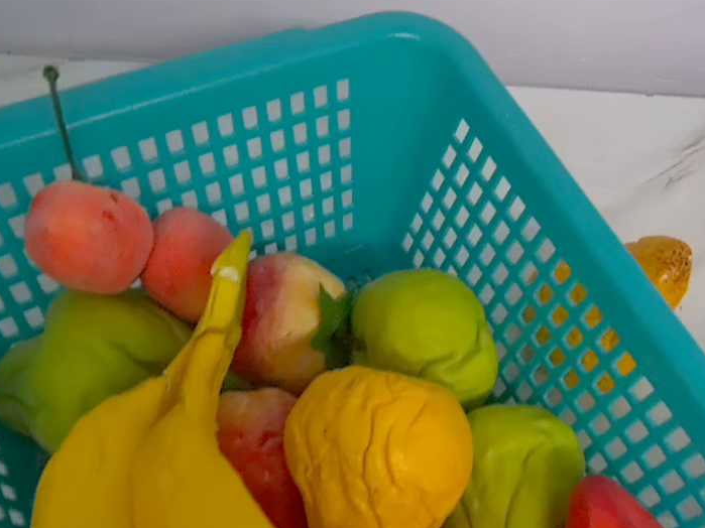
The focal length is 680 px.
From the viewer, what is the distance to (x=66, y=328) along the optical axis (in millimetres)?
249

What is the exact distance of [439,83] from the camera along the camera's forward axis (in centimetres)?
30.3

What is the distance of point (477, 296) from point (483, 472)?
0.085 m

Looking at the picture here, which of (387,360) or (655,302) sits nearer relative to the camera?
(655,302)

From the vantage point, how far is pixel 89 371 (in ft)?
0.793

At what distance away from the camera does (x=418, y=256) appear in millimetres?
345

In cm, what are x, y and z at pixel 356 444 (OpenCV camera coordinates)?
(0.2, 5.5, 21.4)

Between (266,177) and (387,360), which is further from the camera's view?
(266,177)

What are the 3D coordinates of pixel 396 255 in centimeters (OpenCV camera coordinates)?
(2.4, -0.2, 35.7)

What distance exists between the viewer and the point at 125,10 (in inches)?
16.96

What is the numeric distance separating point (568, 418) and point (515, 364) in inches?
1.32

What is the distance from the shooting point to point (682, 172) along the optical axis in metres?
0.423

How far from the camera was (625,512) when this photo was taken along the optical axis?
8.54 inches

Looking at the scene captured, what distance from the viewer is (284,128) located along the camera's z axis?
304 millimetres

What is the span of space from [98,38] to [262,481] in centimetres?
30.5

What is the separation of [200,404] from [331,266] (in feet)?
0.501

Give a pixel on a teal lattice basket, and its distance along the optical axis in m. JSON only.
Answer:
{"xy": [104, 89], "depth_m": 0.268}

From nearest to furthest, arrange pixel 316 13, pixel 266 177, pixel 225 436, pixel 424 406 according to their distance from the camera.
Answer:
pixel 424 406 < pixel 225 436 < pixel 266 177 < pixel 316 13
